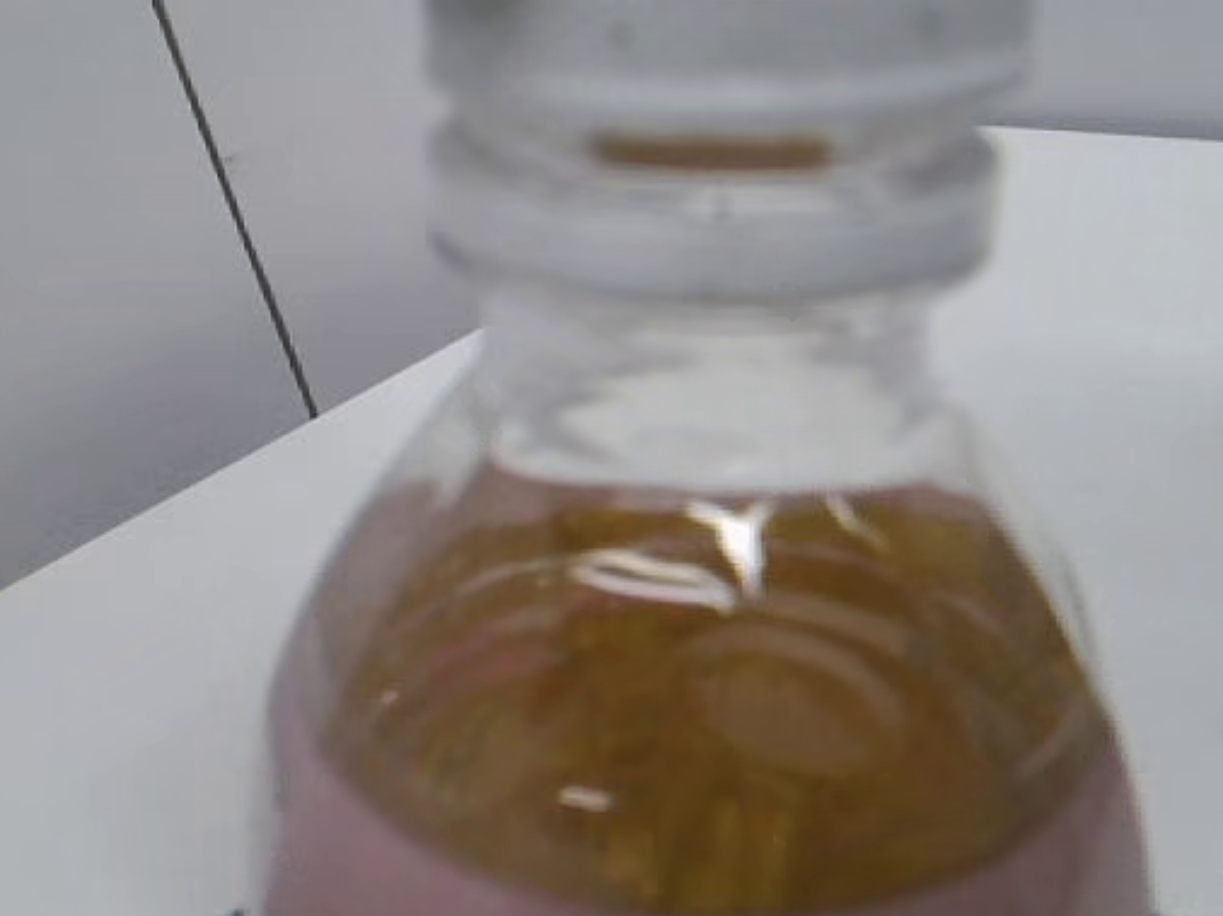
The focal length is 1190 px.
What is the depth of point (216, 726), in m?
0.362
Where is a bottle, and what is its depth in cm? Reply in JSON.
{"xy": [731, 598], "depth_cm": 36.6}
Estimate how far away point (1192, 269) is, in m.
0.499
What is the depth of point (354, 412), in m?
0.524
